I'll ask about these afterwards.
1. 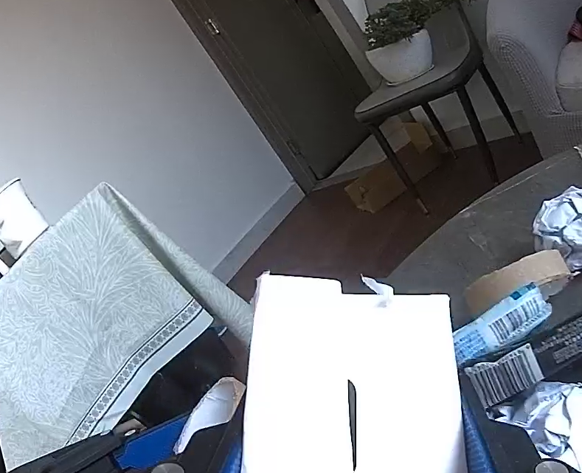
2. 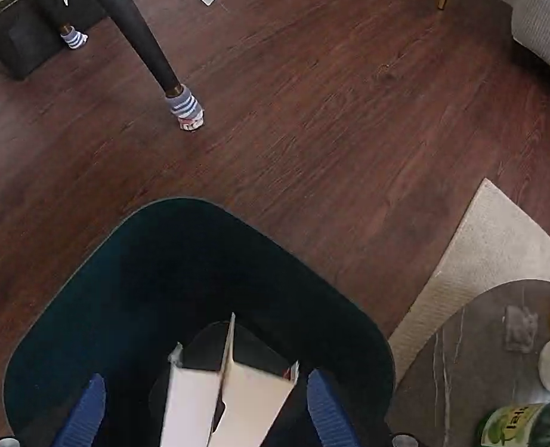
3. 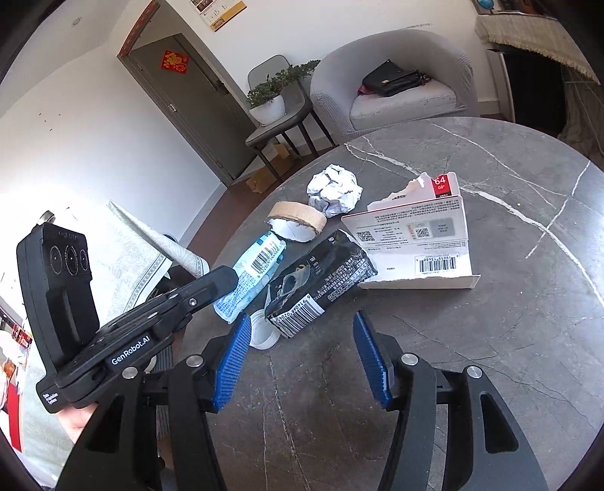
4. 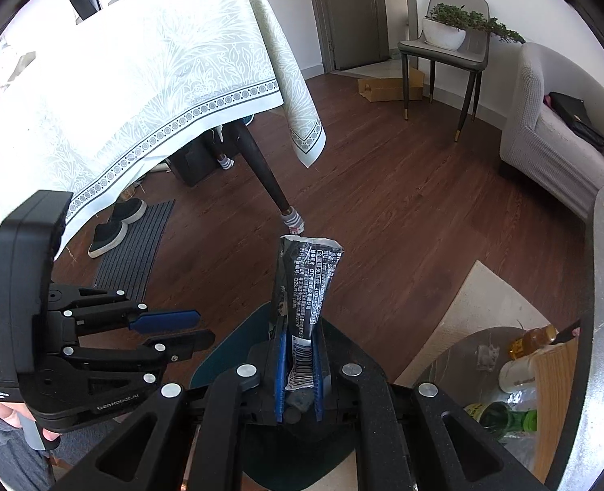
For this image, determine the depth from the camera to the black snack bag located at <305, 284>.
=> It's roughly 0.10 m from the lens.
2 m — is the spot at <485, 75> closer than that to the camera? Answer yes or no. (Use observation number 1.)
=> Yes.
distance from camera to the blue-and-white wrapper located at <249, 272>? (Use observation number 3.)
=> About 0.16 m.
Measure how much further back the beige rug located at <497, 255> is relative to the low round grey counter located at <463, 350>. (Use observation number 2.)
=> Approximately 0.20 m.
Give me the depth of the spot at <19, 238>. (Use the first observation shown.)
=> Somewhere near 0.61 m.
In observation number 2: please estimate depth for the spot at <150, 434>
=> 0.39 m or so.
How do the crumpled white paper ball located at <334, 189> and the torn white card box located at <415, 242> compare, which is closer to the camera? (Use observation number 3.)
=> The torn white card box sits closer.
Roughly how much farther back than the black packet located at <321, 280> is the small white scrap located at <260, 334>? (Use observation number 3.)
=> Looks like 0.03 m.
